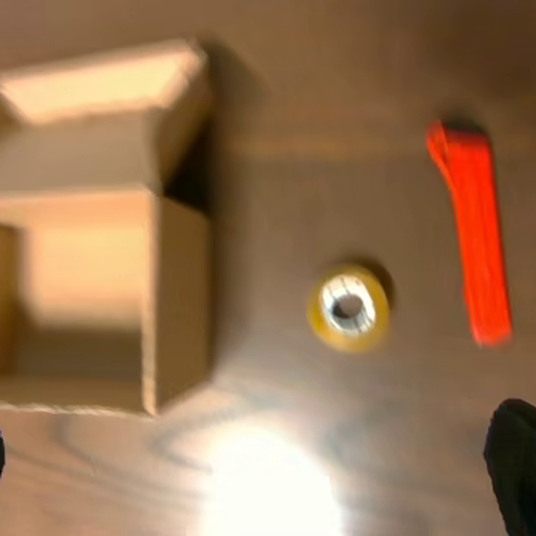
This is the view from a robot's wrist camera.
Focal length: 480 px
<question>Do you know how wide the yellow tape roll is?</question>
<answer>Probably around 54 millimeters.</answer>
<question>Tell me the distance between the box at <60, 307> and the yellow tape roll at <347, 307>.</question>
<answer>Approximately 245 millimeters.</answer>
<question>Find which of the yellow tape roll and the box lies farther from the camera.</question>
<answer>The farther one is the box.</answer>
